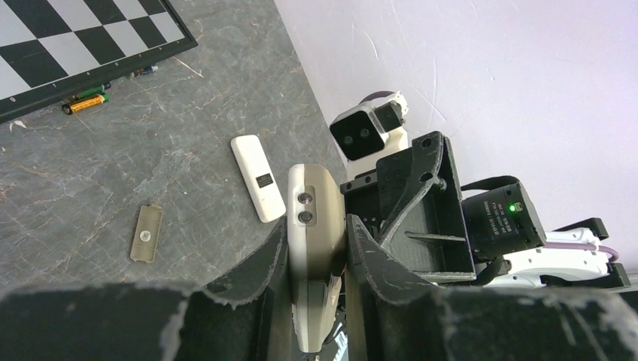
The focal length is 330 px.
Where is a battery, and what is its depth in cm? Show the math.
Position in the image: (83, 104)
Endpoints: (63, 110), (108, 97)
Apparent span = sqrt((108 - 63)^2 + (110 - 97)^2) = 47 px
Actual span: about 4.3 cm
Depth = focal length * actual span / apparent span = 330 * 4.3 / 47 = 30.2 cm
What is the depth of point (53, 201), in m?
0.272
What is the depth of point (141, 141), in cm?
35.8
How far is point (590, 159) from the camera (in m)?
0.640
